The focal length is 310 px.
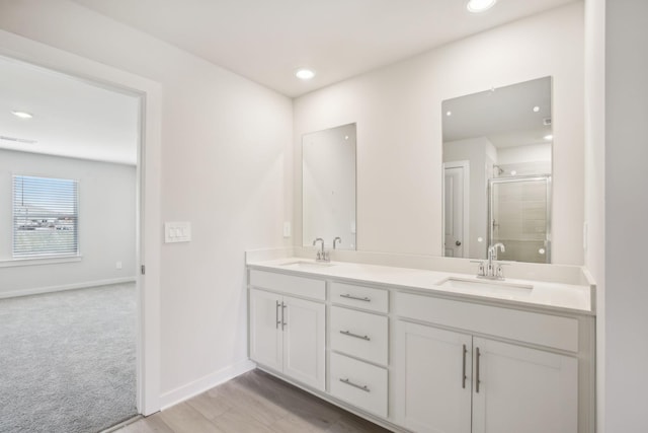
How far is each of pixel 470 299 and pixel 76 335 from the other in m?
4.00

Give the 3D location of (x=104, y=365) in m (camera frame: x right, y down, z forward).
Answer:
(-1.88, 1.28, 2.64)

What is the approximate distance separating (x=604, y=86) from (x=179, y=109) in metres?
2.26

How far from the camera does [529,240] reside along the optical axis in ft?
6.10

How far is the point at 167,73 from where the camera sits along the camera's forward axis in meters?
2.09

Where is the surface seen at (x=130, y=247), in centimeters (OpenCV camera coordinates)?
(-397, 64, 630)

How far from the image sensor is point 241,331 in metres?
2.54

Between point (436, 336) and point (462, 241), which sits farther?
point (462, 241)

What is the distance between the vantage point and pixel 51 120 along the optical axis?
353 centimetres

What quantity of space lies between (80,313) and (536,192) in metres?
5.31

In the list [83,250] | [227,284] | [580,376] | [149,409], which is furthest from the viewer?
[83,250]

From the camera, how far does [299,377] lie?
2199mm

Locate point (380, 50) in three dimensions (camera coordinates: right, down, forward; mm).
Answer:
(399, -1179, 2188)

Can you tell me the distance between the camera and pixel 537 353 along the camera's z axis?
1.34 metres

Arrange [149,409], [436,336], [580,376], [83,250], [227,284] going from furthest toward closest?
1. [83,250]
2. [227,284]
3. [149,409]
4. [436,336]
5. [580,376]

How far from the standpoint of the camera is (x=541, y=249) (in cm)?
182

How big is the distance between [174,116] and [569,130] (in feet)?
8.04

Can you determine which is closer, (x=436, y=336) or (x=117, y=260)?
(x=436, y=336)

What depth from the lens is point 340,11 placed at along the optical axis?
70.4 inches

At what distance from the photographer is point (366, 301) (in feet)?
6.11

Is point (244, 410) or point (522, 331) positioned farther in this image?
point (244, 410)

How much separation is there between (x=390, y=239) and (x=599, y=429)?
58.6 inches

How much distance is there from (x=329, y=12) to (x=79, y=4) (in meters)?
1.38
